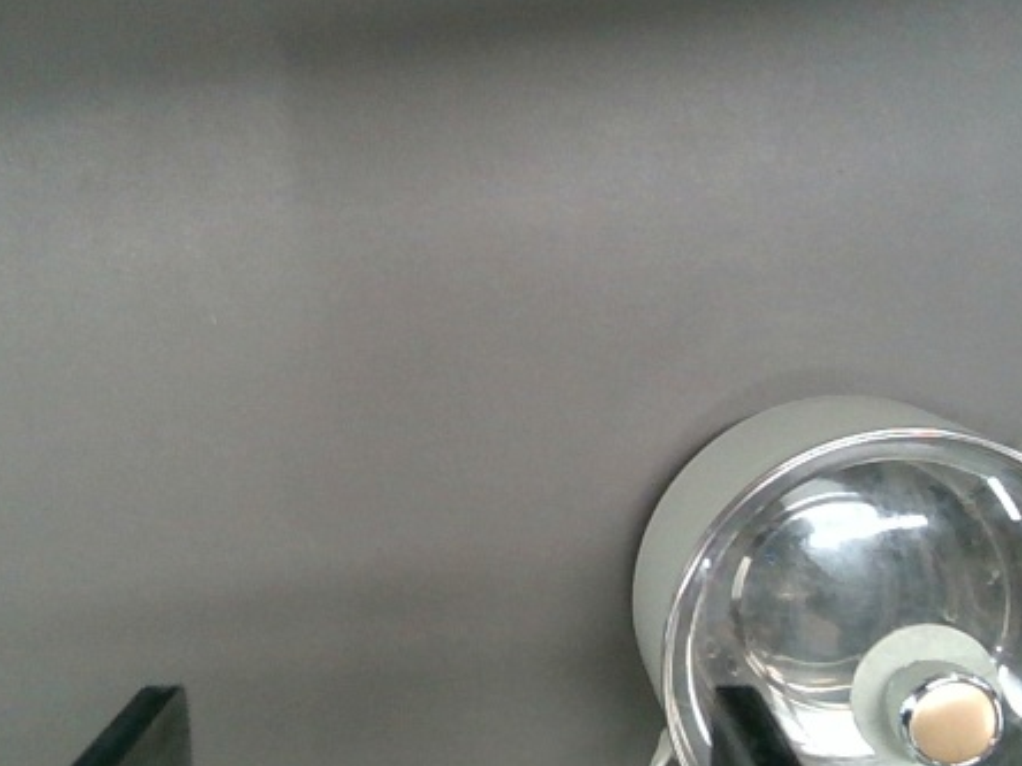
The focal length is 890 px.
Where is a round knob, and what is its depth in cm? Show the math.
Position in the image: (954, 711)
Endpoints: (901, 721), (1002, 721)
Apparent size = 1002 − 901 = 101 px
True size ≈ 4.4 cm
Distance = focal length × true size ÷ apparent size = 890 × 4.4 ÷ 101 = 38.8 cm
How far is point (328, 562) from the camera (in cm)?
58.4
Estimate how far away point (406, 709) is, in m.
0.59
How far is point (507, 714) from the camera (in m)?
0.59
